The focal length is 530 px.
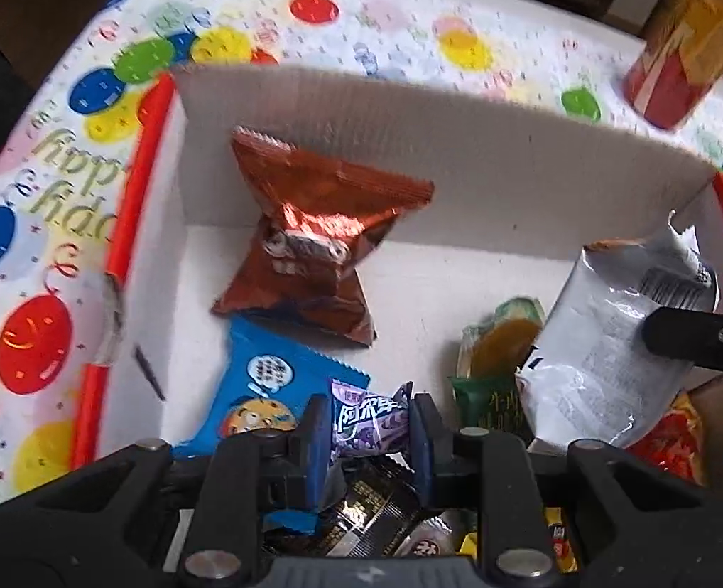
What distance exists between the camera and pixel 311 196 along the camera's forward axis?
0.714 ft

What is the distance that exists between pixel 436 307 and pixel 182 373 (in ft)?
0.449

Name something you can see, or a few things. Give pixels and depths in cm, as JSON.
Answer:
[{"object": "box", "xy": [447, 141], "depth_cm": 23.2}, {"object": "blue cookie pack", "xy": [255, 397], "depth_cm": 21.0}, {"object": "green-wrapped snack", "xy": [500, 355], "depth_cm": 25.4}, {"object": "brown bag", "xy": [315, 248], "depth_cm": 21.2}]

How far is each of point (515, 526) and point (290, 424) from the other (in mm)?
144

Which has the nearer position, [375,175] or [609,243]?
[609,243]

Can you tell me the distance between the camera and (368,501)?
20.5 centimetres

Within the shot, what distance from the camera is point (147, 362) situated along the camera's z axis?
0.633ft

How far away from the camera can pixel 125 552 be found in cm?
5.9

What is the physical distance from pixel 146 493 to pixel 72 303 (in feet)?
0.673

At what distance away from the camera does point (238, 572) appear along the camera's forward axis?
5.9 cm

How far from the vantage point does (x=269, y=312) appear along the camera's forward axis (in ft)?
0.813

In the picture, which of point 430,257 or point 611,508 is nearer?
point 611,508

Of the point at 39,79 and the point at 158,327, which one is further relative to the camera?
the point at 39,79

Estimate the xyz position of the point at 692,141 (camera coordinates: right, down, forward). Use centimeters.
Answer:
(31.7, -14.4, 42.3)

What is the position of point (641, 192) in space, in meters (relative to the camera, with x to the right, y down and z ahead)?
(0.152, -0.055, 0.257)

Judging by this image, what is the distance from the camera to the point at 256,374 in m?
0.220

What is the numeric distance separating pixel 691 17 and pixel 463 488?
17.00 inches

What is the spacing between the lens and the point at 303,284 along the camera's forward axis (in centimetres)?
22.1
